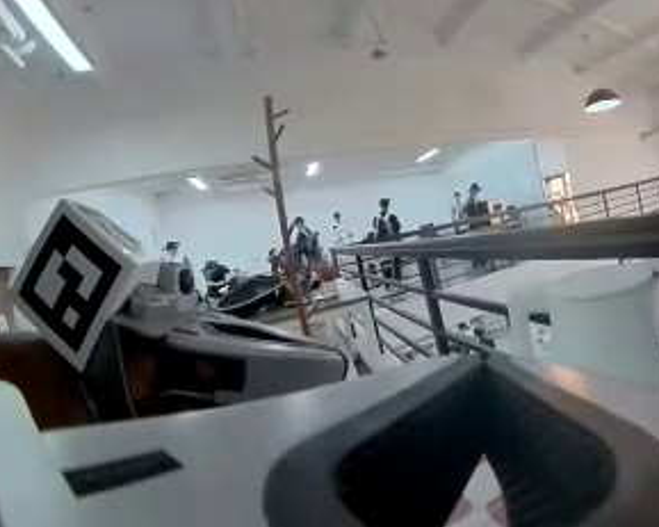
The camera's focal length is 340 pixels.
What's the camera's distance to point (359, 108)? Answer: 4.25 m.
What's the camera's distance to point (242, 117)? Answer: 4.30 m.
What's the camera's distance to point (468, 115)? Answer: 4.20 m.
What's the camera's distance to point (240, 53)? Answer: 3.96 m.
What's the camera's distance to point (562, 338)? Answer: 0.35 m.
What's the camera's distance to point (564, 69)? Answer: 3.94 m.
